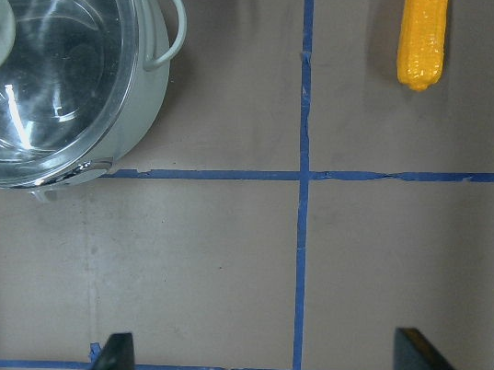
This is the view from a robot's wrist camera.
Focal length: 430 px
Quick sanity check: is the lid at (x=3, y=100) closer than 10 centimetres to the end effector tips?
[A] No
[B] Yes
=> A
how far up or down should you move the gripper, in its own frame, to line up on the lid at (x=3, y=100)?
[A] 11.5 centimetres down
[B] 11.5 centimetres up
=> B
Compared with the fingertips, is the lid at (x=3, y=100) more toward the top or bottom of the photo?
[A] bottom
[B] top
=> B
